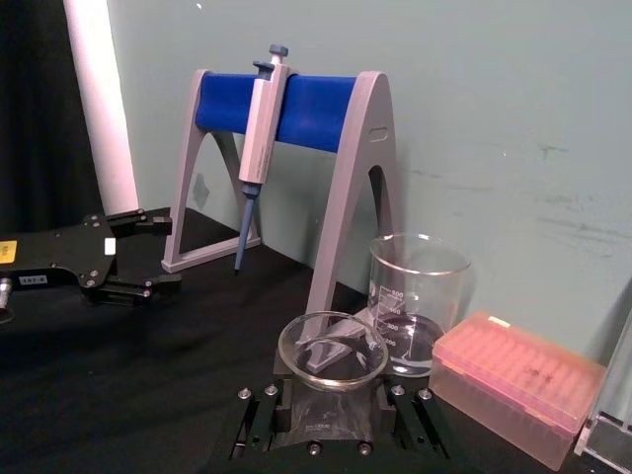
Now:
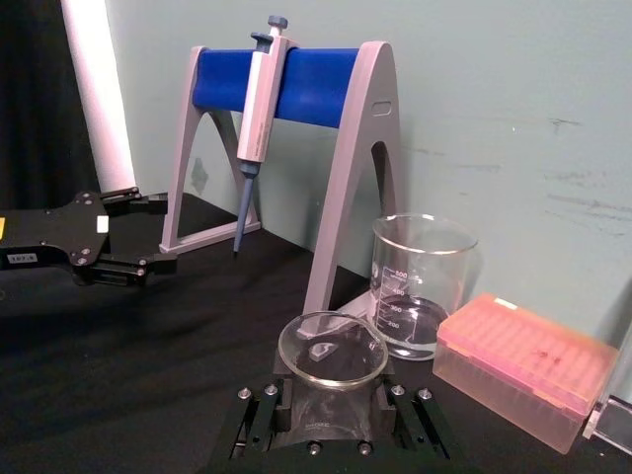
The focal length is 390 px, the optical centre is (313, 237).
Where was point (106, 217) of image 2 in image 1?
[113, 239]
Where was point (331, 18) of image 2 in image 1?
[330, 44]
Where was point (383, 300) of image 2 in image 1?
[380, 318]
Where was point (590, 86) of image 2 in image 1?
[575, 116]
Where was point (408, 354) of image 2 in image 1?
[405, 370]
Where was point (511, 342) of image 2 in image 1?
[503, 360]
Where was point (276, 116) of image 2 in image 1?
[276, 139]
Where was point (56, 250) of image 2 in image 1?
[66, 272]
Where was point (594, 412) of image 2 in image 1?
[585, 429]
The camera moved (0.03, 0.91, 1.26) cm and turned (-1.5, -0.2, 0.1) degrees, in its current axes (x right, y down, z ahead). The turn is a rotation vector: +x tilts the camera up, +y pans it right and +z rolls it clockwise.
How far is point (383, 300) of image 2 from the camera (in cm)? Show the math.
Match in image 1: (380, 318)
Lens distortion: small
With the camera's turn undone = (380, 318) rotated by (1.5, 0.2, -0.1) degrees = (381, 307)
Parallax in y = 307 - 300 = 7 px, too small to triangulate
Depth ≈ 35.9 cm
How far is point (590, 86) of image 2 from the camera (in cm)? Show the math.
Match in image 1: (575, 116)
Lens distortion: small
With the camera's turn undone = (575, 116) rotated by (1.5, 0.2, -0.1) degrees = (579, 104)
Parallax in y = 104 - 86 = 18 px
Pixels from centre = 104 - 237 = -133 px
Depth = (focal length * move down - pixels from centre * move ahead) / parallax = (390 * 0.91 - (-133) * 1.26) / 18 = (354.9 - (-167.58)) / 18 = 522.48 / 18 = 29.0 cm
